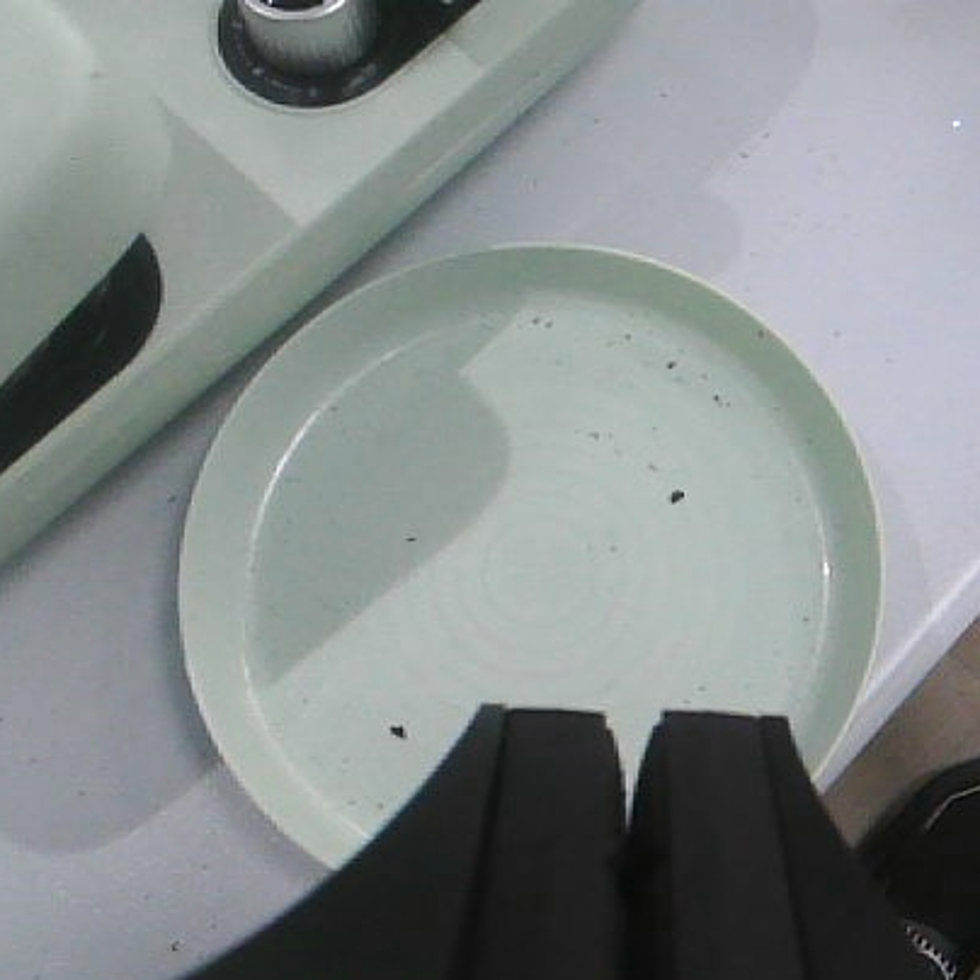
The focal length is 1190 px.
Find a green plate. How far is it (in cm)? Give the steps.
Position in the image: (532, 479)
Edges: (180, 602), (863, 469)
Size in pixels = sqrt((863 - 180)**2 + (602 - 469)**2) = 696 px
Physical size ~ 18.4 cm
Depth = focal length * physical size / size in pixels = 1190 * 18.4 / 696 = 31.5 cm
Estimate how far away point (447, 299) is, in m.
0.342
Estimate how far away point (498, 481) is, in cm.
33.5
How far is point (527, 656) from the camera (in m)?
0.321
